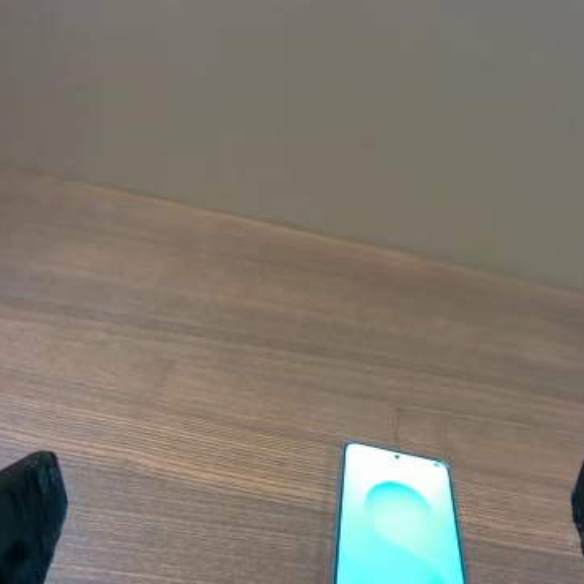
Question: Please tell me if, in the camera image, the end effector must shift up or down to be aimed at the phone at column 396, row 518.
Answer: down

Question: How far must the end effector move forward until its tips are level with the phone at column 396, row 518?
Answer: about 13.7 cm

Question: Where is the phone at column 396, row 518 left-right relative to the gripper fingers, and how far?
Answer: 4.1 cm right

